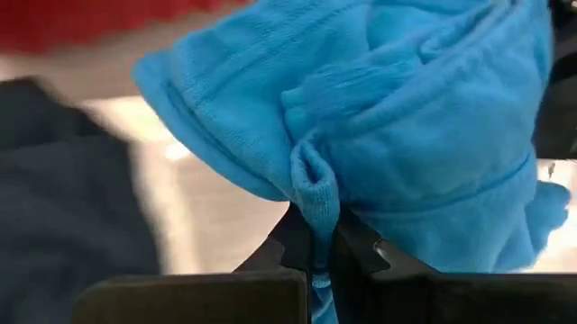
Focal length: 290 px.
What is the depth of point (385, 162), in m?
0.090
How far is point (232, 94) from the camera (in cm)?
9.5
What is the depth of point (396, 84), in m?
0.091
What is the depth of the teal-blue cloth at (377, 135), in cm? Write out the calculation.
Actual span ≈ 12.2 cm
Edge pixels: (175, 135), (531, 135)
Apparent span = 531 - 175 = 356 px
Depth = focal length · actual span / apparent span = 290 · 12.2 / 356 = 9.9 cm
